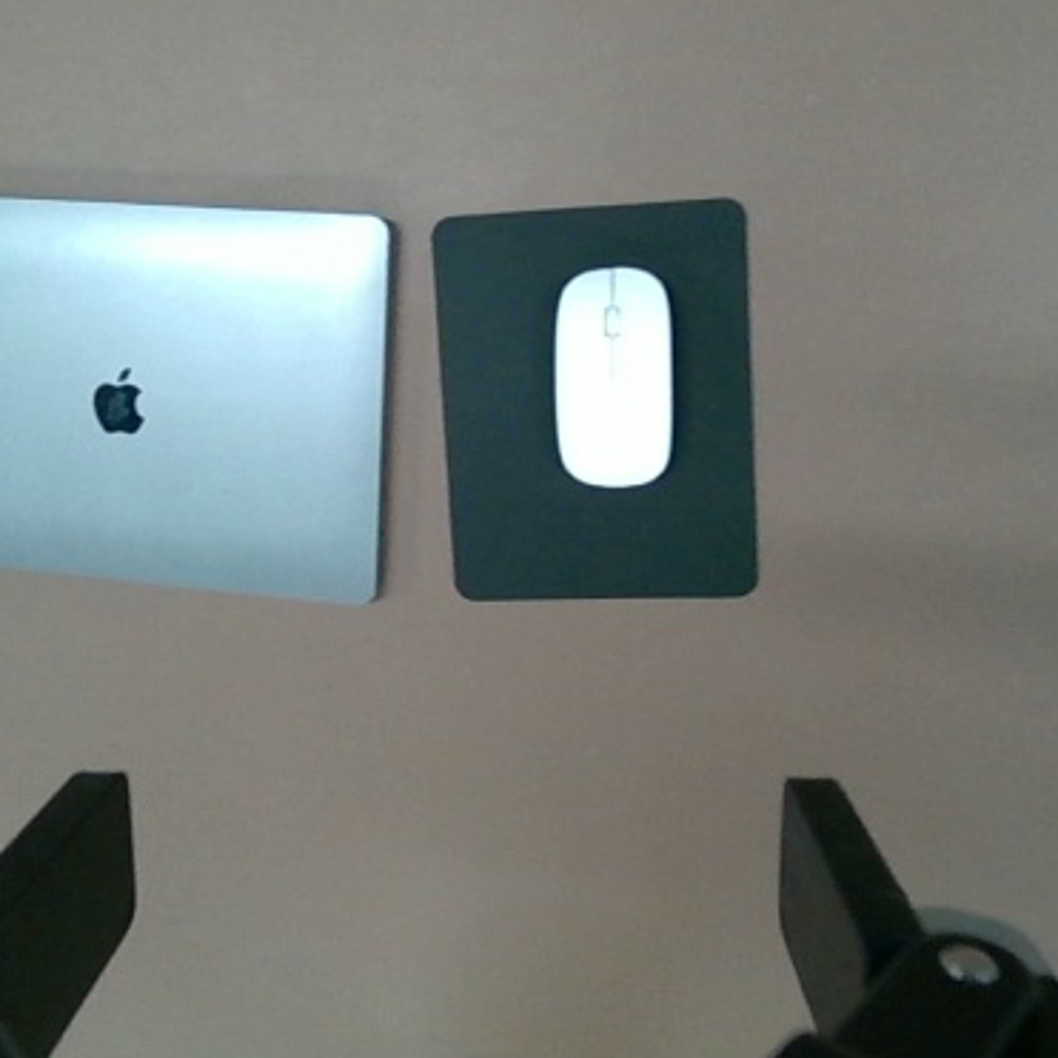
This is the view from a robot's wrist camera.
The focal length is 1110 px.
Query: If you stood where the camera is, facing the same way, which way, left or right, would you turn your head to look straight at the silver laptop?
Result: left
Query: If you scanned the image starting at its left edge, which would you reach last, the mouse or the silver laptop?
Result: the mouse
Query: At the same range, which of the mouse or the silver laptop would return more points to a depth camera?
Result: the silver laptop
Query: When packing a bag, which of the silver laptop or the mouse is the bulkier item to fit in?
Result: the silver laptop
